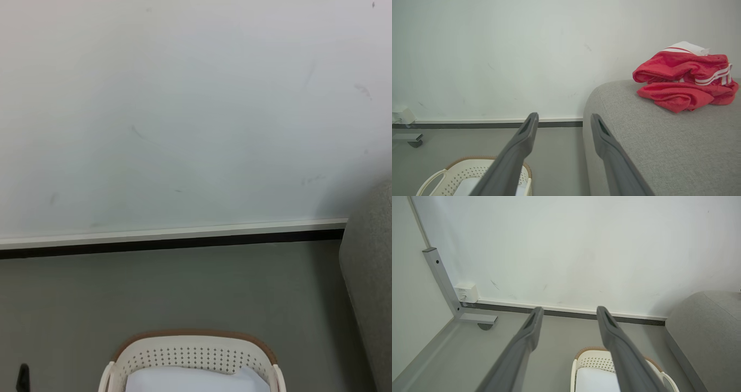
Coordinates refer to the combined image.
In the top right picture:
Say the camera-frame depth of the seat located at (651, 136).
246 millimeters
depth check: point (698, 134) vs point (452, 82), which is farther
Point (452, 82)
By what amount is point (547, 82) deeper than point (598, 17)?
152 millimeters
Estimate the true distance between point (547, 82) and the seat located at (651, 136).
493 millimeters
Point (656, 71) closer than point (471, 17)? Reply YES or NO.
YES
